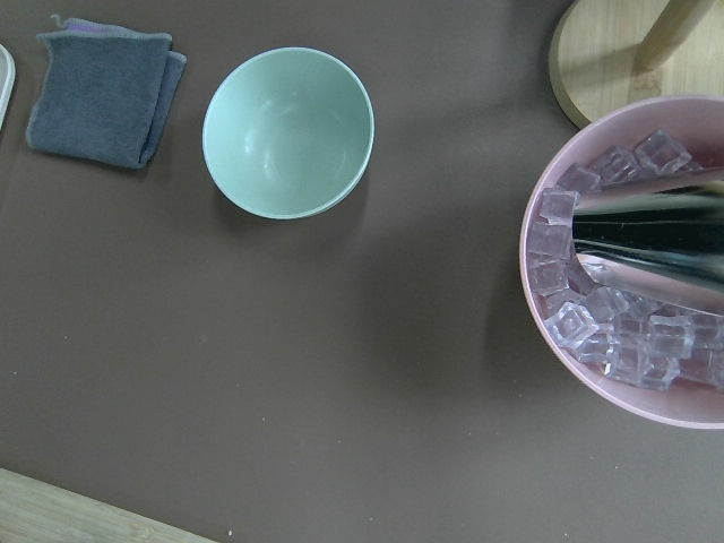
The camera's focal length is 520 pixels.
Prompt: What is the depth value of the point at x=575, y=434? Answer in centimeters.
Response: 39 centimetres

Prompt: How far is it from the point at x=397, y=476 over to the point at x=404, y=45? Answer in centimeters.
Response: 36 centimetres

Prompt: Where along the depth axis is the point at x=8, y=209, counting from the camera? Answer in centimeters.
Response: 49 centimetres

